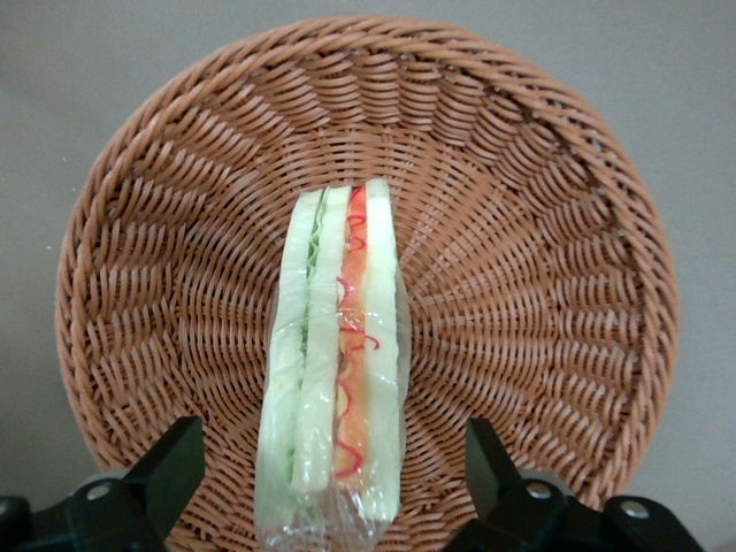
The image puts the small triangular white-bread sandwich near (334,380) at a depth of 15.7 cm.
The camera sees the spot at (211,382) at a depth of 26.1 cm.
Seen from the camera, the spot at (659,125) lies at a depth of 24.3 cm.
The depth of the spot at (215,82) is 19.1 cm.
